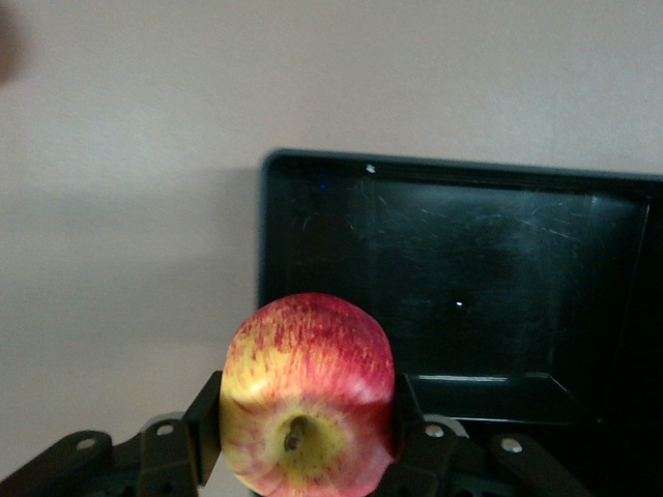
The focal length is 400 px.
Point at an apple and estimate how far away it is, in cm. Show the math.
Location: (310, 393)
Edge pixels: (220, 395), (394, 395)
Size in the image = 394 - 220 = 174 px
True size ~ 5.9 cm
Depth = focal length * true size / size in the image = 400 * 5.9 / 174 = 13.6 cm
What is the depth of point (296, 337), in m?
0.137
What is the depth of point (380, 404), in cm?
13.2
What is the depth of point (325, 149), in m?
0.329
